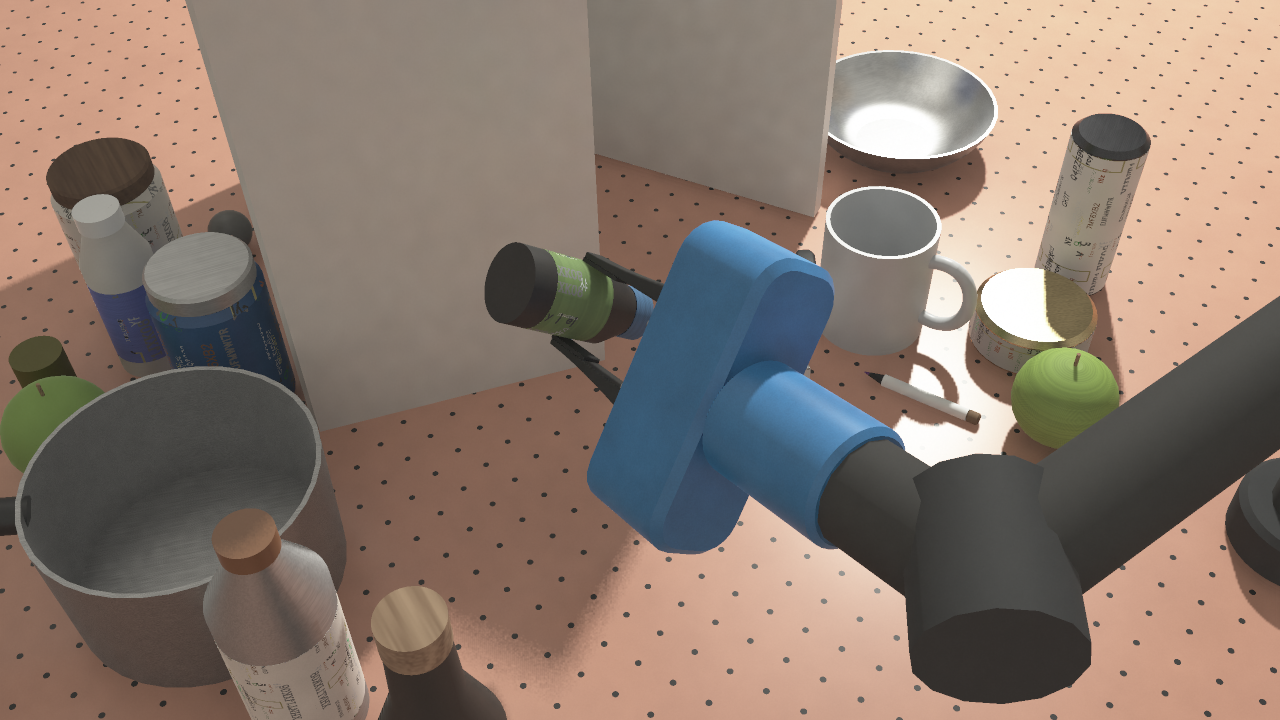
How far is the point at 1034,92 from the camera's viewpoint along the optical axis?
45.01 inches

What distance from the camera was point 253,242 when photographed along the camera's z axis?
1014mm

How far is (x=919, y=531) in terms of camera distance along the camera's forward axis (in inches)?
19.08

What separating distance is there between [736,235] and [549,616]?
0.291 metres

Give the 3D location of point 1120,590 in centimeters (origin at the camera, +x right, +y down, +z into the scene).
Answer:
(29.2, 14.0, 77.0)

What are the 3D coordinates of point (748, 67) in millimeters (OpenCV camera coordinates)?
(82, -220, 953)

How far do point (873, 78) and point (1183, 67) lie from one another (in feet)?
0.979

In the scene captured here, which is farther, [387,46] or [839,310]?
[839,310]

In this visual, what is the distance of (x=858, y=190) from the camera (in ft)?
2.954

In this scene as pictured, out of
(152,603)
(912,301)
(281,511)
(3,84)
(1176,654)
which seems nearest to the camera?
(152,603)

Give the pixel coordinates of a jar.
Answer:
(215,307)

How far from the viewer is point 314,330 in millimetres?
808

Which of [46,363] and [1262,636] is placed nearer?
[1262,636]

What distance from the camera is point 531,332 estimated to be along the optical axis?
0.872 metres

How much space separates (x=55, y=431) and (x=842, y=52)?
772 millimetres

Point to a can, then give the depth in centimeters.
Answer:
[1093,198], 88.4 centimeters

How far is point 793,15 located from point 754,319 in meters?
0.412

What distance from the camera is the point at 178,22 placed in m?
1.252

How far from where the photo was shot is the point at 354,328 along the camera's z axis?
81.8cm
